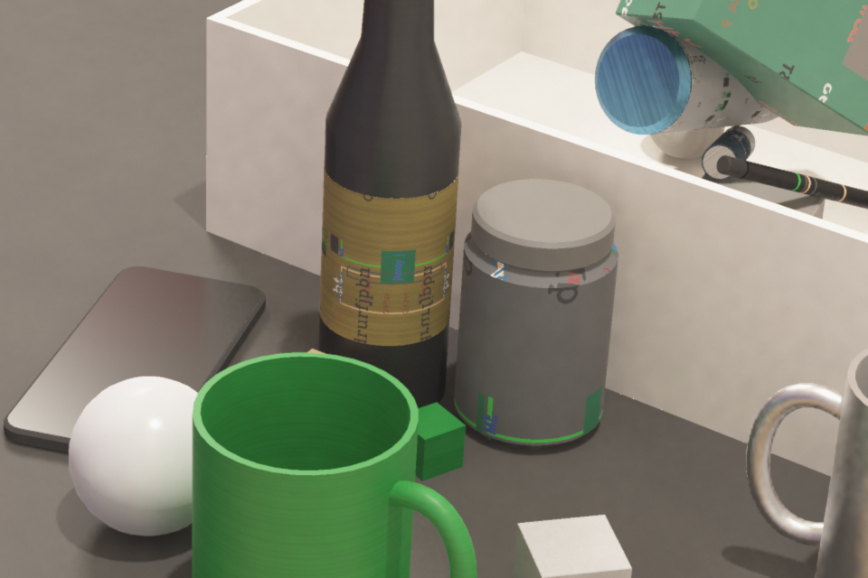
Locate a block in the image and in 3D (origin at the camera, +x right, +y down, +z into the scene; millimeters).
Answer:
[438,442], at (2, 67, 1059)

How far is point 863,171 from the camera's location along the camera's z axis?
1345mm

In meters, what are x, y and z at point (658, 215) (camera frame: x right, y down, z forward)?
(0.101, -0.033, 1.081)

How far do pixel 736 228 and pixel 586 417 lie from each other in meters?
0.11

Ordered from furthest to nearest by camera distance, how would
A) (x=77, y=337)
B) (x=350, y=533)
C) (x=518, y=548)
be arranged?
1. (x=77, y=337)
2. (x=518, y=548)
3. (x=350, y=533)

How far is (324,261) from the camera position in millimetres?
1087

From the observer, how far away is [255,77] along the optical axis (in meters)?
1.19

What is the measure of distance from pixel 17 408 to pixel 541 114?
42.2 centimetres

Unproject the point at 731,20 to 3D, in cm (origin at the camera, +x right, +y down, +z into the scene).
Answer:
(14.0, -12.6, 113.3)

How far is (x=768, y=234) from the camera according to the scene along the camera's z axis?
1.05 metres

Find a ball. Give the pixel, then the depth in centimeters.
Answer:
(136, 456), 97.7 centimeters

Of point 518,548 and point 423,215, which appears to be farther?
point 423,215

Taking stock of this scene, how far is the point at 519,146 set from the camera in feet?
3.65

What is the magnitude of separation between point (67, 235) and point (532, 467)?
11.97 inches

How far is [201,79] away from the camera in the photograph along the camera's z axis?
1.41m

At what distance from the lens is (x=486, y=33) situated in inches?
55.90

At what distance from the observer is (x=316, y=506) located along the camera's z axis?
2.921ft

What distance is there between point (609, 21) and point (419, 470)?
0.44 meters

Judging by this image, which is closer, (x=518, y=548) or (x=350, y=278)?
(x=518, y=548)
